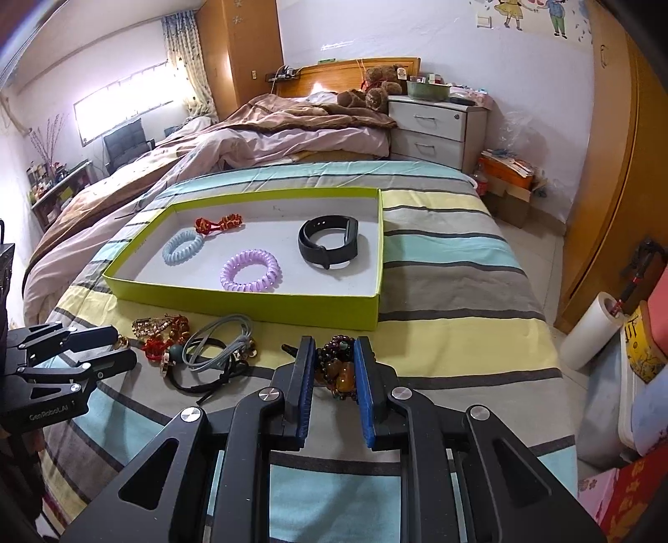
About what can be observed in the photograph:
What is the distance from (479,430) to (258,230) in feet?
0.87

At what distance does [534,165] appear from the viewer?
3.202ft

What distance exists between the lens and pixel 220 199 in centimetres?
28.6

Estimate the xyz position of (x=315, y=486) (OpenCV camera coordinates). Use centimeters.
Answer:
(-0.8, 10.4, 9.9)

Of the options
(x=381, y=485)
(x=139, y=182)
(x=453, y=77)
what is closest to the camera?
(x=381, y=485)

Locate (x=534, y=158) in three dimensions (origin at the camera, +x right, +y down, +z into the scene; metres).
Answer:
(1.102, -0.662, 0.956)

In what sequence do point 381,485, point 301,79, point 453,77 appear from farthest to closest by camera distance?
1. point 301,79
2. point 453,77
3. point 381,485

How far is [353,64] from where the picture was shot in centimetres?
133.4

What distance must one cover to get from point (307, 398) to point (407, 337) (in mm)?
98

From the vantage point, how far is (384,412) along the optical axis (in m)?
0.07

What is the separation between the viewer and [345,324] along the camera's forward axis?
164 millimetres

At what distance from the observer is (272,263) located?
21.1 cm

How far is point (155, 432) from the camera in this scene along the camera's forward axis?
11.6 cm

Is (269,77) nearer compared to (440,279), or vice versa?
(440,279)

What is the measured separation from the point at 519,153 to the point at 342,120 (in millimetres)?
974

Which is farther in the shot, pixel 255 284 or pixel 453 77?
pixel 453 77

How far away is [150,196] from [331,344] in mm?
725

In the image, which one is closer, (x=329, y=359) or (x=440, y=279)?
(x=329, y=359)

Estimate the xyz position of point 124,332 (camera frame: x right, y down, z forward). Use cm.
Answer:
(-19.5, 4.9, 18.0)

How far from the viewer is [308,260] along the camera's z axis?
21.7 centimetres

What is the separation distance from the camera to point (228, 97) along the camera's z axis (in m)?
1.86

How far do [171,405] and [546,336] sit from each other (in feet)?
0.90

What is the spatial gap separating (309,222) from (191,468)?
22.2 cm
